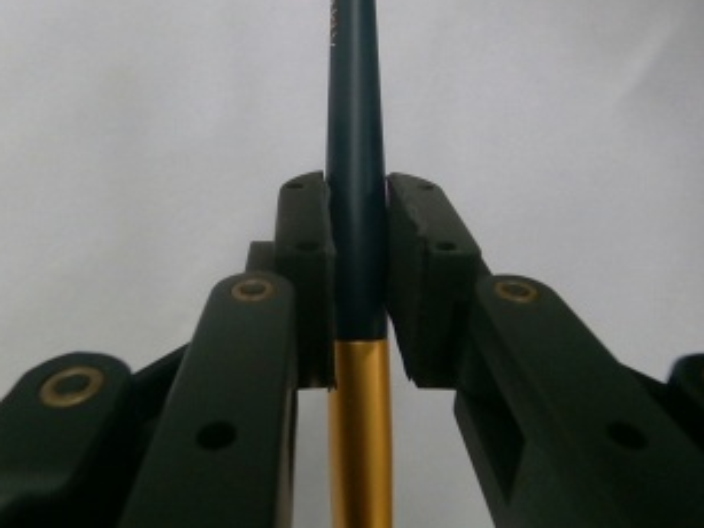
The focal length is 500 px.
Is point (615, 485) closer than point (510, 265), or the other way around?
point (615, 485)

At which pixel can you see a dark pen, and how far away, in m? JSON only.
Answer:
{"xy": [354, 161], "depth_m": 0.102}

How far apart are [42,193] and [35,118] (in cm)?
2.9

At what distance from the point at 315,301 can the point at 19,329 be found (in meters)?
0.127

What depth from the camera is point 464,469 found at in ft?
0.572

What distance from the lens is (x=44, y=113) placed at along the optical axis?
0.172 metres

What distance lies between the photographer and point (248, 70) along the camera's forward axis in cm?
18.8

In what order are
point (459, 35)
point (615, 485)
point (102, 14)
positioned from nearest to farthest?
1. point (615, 485)
2. point (102, 14)
3. point (459, 35)

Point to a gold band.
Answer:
(361,437)

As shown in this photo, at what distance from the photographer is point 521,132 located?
20.4 centimetres

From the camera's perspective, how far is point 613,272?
200mm

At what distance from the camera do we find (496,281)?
8.3 cm

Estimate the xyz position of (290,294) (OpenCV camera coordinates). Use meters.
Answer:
(-0.010, 0.005, 0.077)

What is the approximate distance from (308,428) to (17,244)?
11.7cm

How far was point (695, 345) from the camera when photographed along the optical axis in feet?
0.659

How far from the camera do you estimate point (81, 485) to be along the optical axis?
4.9 centimetres

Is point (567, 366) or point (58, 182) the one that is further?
point (58, 182)

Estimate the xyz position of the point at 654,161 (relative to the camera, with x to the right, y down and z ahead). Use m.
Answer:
(0.126, -0.043, 0.213)

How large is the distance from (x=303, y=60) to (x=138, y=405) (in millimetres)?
160
